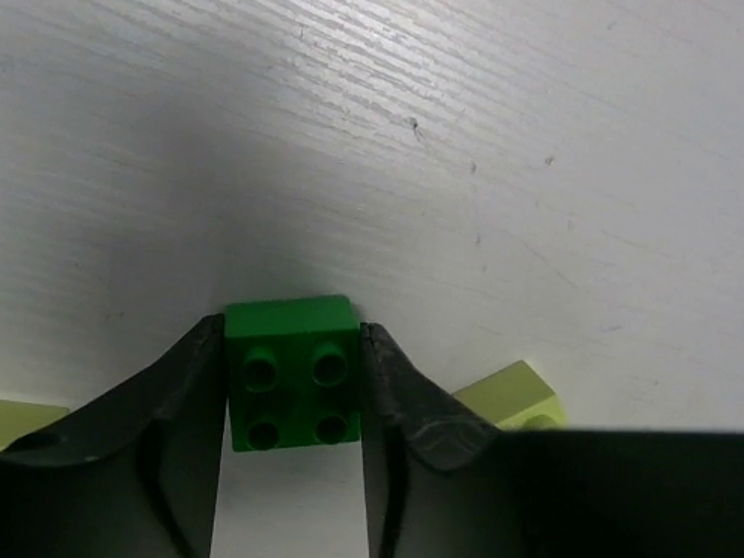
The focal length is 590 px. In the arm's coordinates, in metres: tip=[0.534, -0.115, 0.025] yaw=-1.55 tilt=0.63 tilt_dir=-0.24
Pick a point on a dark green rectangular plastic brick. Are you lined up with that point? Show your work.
Dark green rectangular plastic brick: at (289, 349)
Spot straight below the gripper: (295, 334)
Gap right in the image ≈ -0.003 m
Gap up in the image ≈ 0.002 m
Image right, in the arm's axes = (cos(yaw), sin(yaw)) = (cos(-1.55), sin(-1.55)) = (0.021, -1.000)
Image up, in the arm's axes = (-sin(yaw), cos(yaw)) = (1.000, 0.021)
Move = gap right * image right + gap up * image up = -0.003 * (0.021, -1.000) + 0.002 * (1.000, 0.021) = (0.002, 0.003) m
Goal = tip + move = (0.534, -0.115) + (0.002, 0.003) = (0.536, -0.112) m
Distance to move = sqrt(0.002^2 + 0.003^2) = 0.004 m
Lined up (within 0.02 m)? 0.004 < 0.02, so yes
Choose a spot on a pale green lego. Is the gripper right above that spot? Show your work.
Pale green lego: at (514, 398)
Spot straight below the gripper: (295, 334)
Gap right in the image ≈ 0.058 m
Gap up in the image ≈ -0.019 m
Image right, in the arm's axes = (cos(yaw), sin(yaw)) = (cos(-1.55), sin(-1.55)) = (0.021, -1.000)
Image up, in the arm's axes = (-sin(yaw), cos(yaw)) = (1.000, 0.021)
Move = gap right * image right + gap up * image up = 0.058 * (0.021, -1.000) + (-0.019) * (1.000, 0.021) = (-0.018, -0.058) m
Goal = tip + move = (0.534, -0.115) + (-0.018, -0.058) = (0.516, -0.173) m
Distance to move = sqrt((-0.018)^2 + (-0.058)^2) = 0.061 m
Lined up (within 0.02 m)? 0.061 >= 0.02, so no
